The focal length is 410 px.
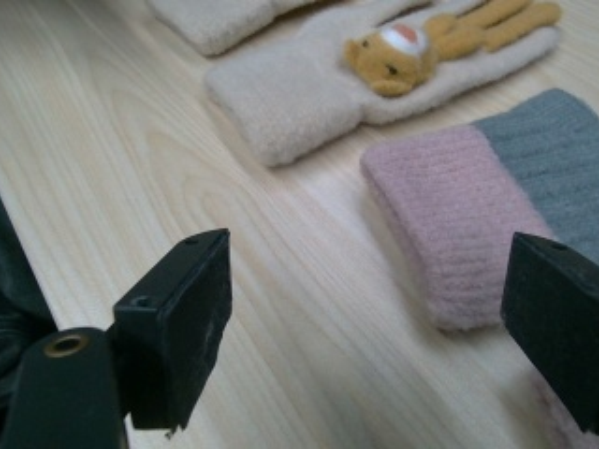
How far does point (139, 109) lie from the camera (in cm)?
21.6

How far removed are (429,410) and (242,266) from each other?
0.082 m

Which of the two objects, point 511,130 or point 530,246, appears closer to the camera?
point 530,246

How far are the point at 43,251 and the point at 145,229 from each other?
0.040 metres

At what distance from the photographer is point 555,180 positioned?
0.153m

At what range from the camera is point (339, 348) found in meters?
0.137

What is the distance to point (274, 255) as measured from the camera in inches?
6.29

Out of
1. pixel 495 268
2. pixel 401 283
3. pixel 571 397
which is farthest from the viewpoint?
pixel 401 283

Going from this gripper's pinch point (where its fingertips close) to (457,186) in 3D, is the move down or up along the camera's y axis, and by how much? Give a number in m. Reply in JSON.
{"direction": "up", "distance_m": 0.021}

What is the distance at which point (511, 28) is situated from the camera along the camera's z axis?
213mm

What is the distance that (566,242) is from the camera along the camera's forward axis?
13.7 centimetres

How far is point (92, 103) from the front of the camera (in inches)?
8.71

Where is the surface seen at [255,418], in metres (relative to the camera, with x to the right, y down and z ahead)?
(-0.013, 0.060, 0.127)

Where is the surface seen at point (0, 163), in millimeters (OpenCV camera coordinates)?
(-140, -29, 200)

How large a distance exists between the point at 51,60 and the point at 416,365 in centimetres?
25.9

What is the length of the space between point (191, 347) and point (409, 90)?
0.158 metres

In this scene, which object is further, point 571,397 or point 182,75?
point 182,75

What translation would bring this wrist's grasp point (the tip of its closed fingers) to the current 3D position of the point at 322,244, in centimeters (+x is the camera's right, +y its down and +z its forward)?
(-0.7, 0.1, 4.9)

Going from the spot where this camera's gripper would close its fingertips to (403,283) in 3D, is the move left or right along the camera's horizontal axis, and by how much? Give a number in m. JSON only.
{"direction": "right", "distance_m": 0.022}

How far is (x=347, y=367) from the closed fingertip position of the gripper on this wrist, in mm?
46

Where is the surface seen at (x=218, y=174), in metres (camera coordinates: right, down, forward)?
(-0.036, -0.022, 0.186)

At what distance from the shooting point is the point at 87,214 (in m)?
0.179

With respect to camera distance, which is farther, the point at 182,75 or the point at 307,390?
the point at 182,75

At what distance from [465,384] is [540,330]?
5.6 cm

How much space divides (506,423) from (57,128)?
9.19 inches

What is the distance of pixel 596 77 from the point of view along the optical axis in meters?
0.205

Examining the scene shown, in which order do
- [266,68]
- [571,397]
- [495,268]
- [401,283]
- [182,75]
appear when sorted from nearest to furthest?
[571,397] < [495,268] < [401,283] < [266,68] < [182,75]
